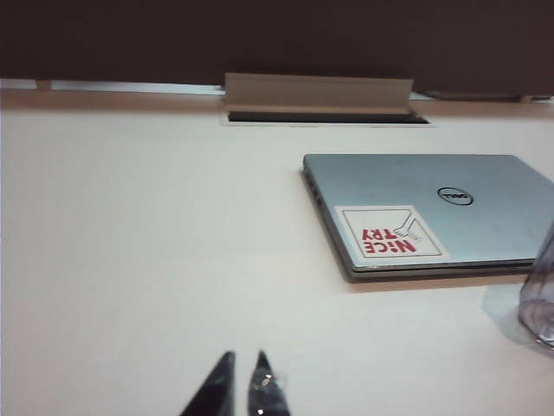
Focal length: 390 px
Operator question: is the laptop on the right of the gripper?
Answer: yes
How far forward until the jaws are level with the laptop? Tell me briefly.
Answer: Approximately 300 mm.
